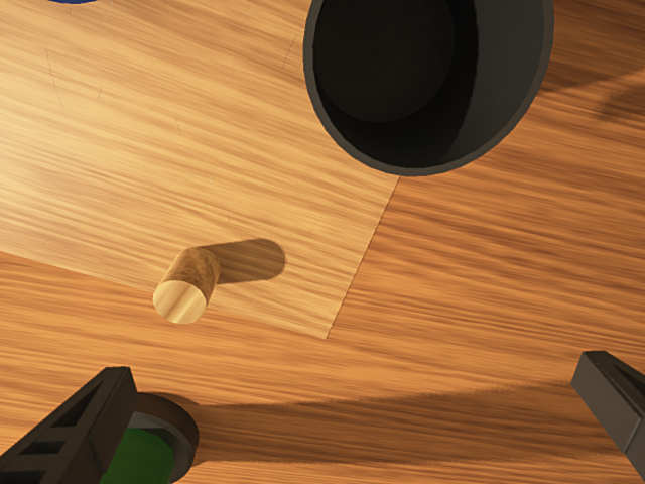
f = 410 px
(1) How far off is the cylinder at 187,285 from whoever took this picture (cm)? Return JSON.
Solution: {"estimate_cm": 22}
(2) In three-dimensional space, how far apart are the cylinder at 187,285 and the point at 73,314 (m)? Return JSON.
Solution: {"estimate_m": 0.11}
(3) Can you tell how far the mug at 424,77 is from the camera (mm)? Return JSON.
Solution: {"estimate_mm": 208}
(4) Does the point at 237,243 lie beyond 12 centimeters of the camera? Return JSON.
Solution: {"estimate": true}
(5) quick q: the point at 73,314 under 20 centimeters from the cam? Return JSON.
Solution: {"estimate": false}
